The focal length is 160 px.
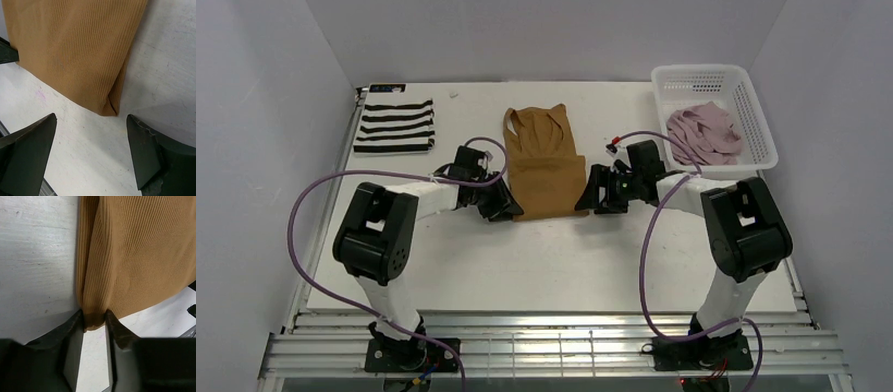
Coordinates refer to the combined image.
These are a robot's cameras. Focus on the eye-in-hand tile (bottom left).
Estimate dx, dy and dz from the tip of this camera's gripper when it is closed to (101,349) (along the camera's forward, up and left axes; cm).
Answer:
(7.2, -5.8, -0.9)

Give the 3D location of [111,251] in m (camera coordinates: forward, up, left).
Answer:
(0.112, 0.029, -0.009)

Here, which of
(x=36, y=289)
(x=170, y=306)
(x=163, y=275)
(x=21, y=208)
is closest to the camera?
(x=21, y=208)

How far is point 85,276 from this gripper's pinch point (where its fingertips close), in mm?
40

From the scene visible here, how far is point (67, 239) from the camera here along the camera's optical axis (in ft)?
0.34

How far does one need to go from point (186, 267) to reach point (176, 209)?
8.6 centimetres

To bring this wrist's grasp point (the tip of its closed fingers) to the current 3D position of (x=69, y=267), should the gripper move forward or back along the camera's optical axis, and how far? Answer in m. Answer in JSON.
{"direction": "back", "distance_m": 0.032}

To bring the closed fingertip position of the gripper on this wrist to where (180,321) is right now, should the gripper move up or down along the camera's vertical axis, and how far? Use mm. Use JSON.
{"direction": "down", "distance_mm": 56}

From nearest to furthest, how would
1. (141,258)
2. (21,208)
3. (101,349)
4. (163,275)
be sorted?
(21,208) → (141,258) → (163,275) → (101,349)

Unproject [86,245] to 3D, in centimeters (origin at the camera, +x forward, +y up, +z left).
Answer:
(11.2, 3.4, 0.8)

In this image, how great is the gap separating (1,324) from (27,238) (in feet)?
0.20

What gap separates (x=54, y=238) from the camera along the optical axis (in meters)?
0.10

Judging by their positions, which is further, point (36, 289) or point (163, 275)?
point (163, 275)

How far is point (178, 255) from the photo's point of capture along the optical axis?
0.17 meters

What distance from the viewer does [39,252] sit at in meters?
0.10

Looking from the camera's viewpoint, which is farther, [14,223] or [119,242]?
[119,242]

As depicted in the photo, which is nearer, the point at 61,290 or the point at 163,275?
the point at 61,290

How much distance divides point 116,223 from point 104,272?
0.04 meters

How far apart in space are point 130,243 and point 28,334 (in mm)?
109

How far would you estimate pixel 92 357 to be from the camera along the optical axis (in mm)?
216

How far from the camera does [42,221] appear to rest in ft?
0.29

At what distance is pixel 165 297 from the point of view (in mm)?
208

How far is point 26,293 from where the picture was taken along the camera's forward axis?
10.6cm

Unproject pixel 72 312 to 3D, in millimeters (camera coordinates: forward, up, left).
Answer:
(144, -17, 23)

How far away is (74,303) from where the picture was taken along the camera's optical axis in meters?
0.14

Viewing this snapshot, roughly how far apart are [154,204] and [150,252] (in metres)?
0.04
